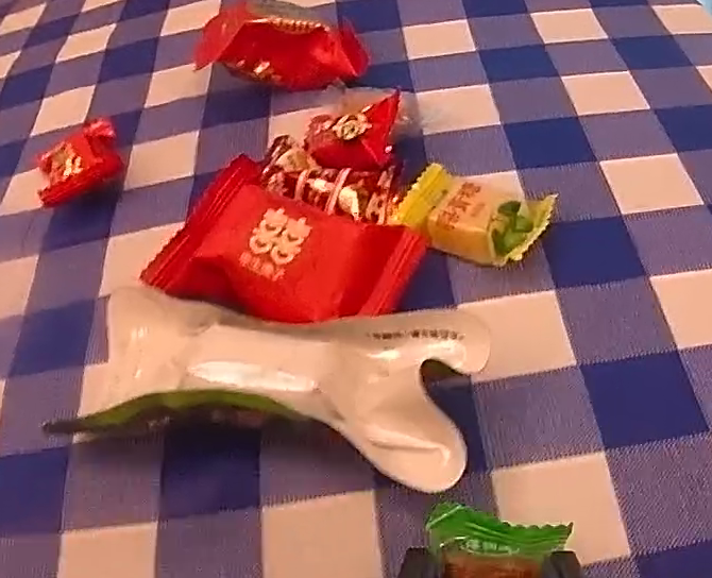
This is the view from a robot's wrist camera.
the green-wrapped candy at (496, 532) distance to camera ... 13 cm.
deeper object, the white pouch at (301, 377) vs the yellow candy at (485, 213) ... The yellow candy.
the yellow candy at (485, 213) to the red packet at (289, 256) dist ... 6 cm.
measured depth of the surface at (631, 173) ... 25 cm.
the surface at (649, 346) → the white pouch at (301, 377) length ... 9 cm.
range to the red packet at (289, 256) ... 21 cm.
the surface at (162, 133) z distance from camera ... 31 cm.
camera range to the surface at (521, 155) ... 26 cm.
